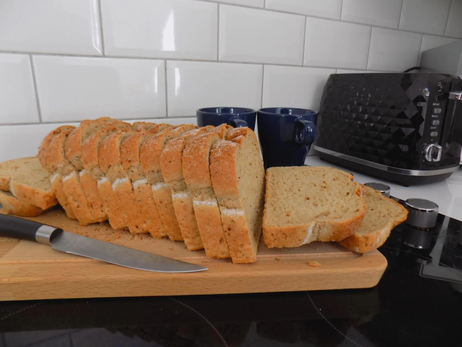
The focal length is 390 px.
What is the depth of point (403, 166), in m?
0.563
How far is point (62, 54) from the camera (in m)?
0.502
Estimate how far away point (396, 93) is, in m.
0.550
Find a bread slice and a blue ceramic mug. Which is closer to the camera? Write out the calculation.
Bread slice: at (240, 191), depth ≈ 36.5 cm
Blue ceramic mug: at (286, 135), depth ≈ 50.7 cm
Comparison: 36.5 < 50.7
Closer to the camera: bread slice
